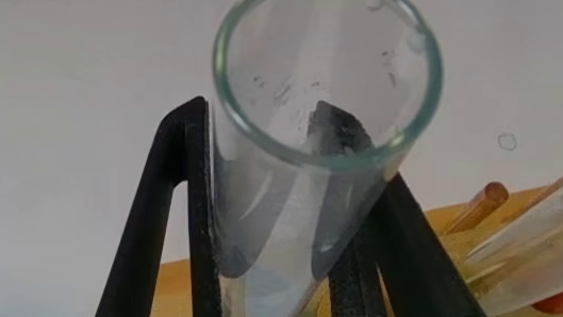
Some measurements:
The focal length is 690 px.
So how far away from us is the surface at (86, 234) in this picture? Answer: 298 mm
dist the surface at (545, 21) to the surface at (39, 34)? Answer: 255 mm
Does the camera see the surface at (38, 212) at a greater distance than the surface at (463, 220)? (Y/N) Answer: Y
Is the separation between the surface at (39, 34) and the camera under 600 mm? (Y/N) Answer: Y
What's the as-the-crow-flies distance from the surface at (80, 17) to the surface at (463, 220)? Answer: 217 mm
Of the surface at (7, 297) and the surface at (545, 21), which one is farther from the camera? Answer: the surface at (545, 21)
